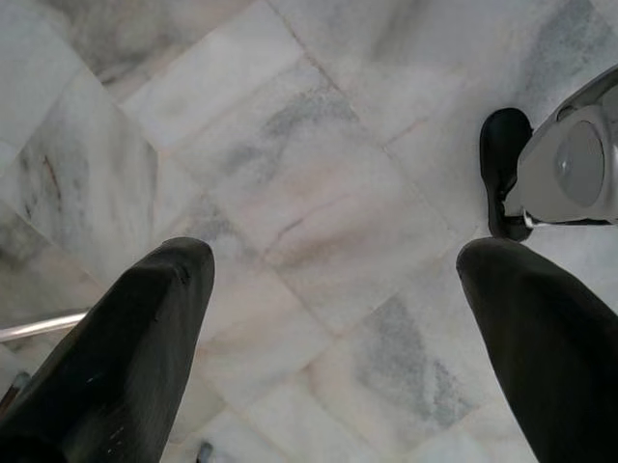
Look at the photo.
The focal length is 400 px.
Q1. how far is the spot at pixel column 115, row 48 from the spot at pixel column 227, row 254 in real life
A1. They're about 0.391 metres apart.

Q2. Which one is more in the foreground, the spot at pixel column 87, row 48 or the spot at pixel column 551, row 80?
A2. The spot at pixel column 551, row 80, I think.

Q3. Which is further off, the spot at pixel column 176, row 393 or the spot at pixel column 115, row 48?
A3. The spot at pixel column 115, row 48 is more distant.

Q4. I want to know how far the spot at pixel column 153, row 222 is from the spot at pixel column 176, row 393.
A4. Best guess: 0.676 metres.

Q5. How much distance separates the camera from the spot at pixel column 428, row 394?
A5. Its depth is about 0.673 metres.

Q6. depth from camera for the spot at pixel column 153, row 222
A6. Approximately 0.701 metres.

